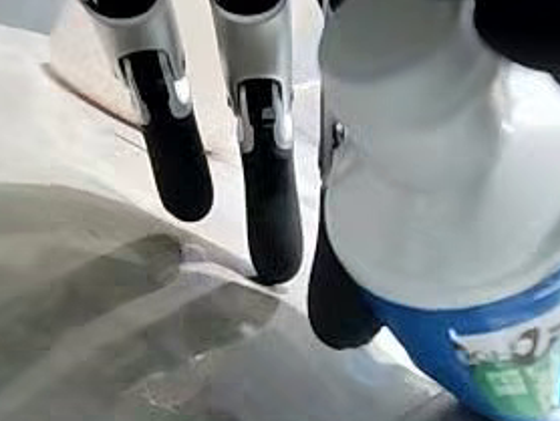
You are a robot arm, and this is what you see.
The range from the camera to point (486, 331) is 111mm.
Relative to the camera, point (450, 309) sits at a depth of 110mm.
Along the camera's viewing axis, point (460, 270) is 102mm out.
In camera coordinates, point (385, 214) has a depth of 103mm.
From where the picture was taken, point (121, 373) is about 133mm away.
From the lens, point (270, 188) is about 158mm away.
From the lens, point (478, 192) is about 95mm away.
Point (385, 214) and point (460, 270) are 16mm apart.
